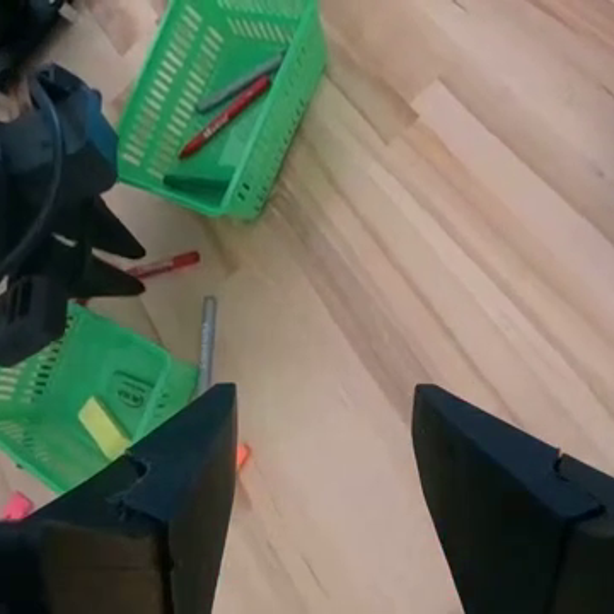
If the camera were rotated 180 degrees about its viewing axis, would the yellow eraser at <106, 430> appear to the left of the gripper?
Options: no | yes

no

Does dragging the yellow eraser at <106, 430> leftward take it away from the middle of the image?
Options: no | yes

yes

